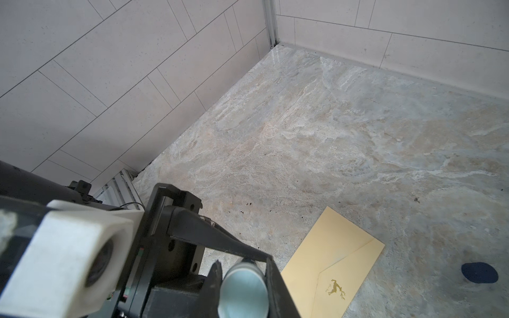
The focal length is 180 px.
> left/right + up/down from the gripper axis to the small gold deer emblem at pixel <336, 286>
16.2 centimetres to the right, 21.9 centimetres down.
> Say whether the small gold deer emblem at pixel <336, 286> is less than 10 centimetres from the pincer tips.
No.
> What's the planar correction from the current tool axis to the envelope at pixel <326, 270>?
15.0 centimetres to the right, 20.9 centimetres down.
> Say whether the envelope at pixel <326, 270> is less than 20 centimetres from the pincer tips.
No.
